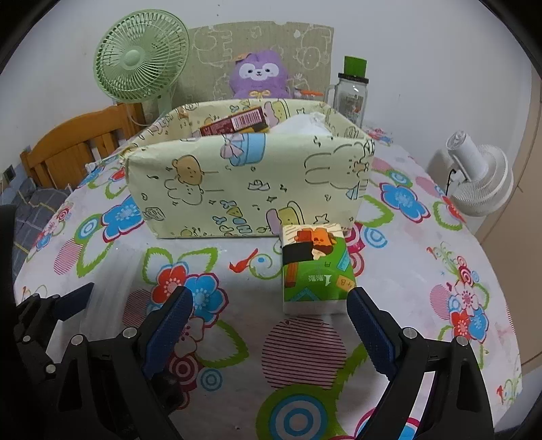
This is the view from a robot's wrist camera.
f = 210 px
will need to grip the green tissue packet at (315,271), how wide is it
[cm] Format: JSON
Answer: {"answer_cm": 5.2}
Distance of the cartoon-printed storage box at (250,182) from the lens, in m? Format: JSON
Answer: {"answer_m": 0.144}
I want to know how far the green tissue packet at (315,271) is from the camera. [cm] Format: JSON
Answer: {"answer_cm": 14.1}
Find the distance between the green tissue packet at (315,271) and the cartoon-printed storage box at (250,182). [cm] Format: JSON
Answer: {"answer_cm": 7.7}
